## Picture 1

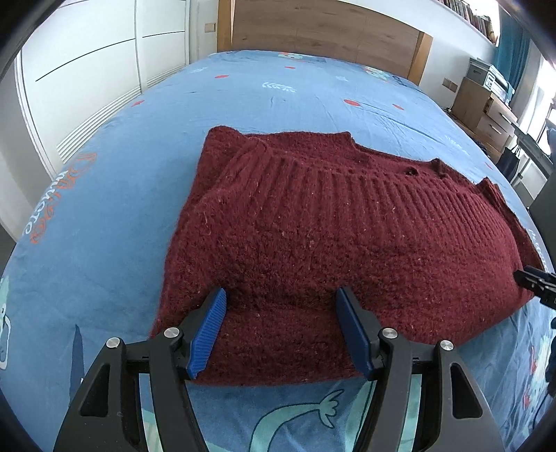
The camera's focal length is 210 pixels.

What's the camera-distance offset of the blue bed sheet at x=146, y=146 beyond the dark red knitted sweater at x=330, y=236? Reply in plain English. About 0.110 meters further away.
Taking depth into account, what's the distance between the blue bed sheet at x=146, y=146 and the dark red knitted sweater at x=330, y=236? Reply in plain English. It's about 0.283 meters.
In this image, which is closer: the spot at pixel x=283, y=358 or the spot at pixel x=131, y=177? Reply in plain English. That would be the spot at pixel x=283, y=358.
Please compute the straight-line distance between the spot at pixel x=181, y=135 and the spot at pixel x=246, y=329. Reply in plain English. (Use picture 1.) It comes to 0.282 meters.
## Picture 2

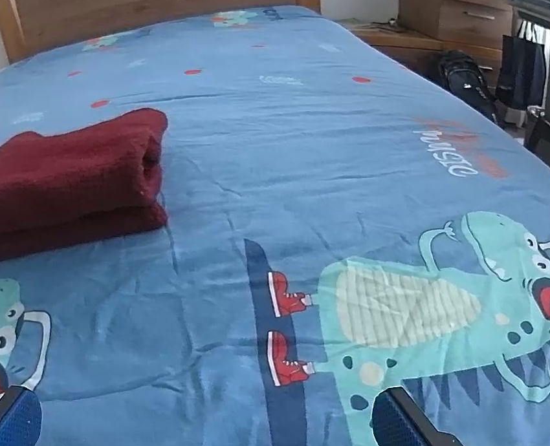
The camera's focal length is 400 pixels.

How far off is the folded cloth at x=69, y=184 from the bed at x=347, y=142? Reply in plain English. Best guess: 0.374 meters.
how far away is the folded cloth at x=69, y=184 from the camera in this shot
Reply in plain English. It's about 0.357 meters away.
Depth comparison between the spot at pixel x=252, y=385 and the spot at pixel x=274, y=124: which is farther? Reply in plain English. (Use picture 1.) The spot at pixel x=274, y=124 is further away.
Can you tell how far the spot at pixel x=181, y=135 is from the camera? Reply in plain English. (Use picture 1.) Depth: 0.267 meters.
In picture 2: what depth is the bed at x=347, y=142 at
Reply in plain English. The camera is 0.563 meters from the bed at x=347, y=142.
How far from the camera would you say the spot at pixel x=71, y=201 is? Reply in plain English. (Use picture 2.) The depth is 0.361 meters.
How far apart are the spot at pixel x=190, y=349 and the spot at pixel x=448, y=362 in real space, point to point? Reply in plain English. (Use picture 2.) I get 0.202 meters.
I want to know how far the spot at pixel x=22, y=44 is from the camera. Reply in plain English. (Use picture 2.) Estimated at 1.549 meters.
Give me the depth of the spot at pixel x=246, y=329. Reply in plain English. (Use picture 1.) The camera is 0.105 meters from the spot at pixel x=246, y=329.
